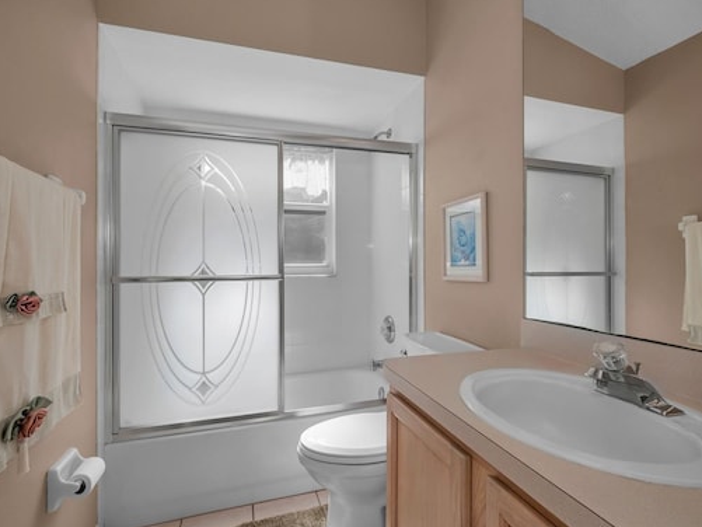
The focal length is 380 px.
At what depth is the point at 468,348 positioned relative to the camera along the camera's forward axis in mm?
1614

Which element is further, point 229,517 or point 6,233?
point 229,517

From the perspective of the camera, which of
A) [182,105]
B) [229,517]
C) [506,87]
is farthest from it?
[182,105]

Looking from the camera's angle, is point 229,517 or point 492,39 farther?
point 229,517

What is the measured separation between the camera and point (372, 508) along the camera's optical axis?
1536 mm

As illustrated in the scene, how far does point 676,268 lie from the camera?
87 cm

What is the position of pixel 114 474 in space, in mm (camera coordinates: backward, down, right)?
(-1760, 973, -1092)

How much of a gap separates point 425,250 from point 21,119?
5.78ft

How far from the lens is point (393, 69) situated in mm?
2057

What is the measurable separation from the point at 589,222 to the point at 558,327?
332 mm

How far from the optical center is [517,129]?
1.38 m

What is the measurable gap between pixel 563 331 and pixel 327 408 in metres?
1.37

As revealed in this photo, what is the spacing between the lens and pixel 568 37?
1203mm

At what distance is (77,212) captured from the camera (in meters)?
1.31

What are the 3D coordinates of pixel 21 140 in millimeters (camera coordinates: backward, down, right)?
(-1097, -350, -939)

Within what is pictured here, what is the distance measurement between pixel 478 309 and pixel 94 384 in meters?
1.70

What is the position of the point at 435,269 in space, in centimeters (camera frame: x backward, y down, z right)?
(-205, 3, 45)

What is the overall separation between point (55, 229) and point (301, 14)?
152 cm

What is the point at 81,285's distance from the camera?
5.04 ft

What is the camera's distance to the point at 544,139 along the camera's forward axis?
1.27 m

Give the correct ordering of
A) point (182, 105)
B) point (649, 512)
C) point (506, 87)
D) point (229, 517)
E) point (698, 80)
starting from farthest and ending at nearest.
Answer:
1. point (182, 105)
2. point (229, 517)
3. point (506, 87)
4. point (698, 80)
5. point (649, 512)

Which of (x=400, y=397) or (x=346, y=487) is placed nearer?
(x=400, y=397)

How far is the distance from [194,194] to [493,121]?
4.74 ft
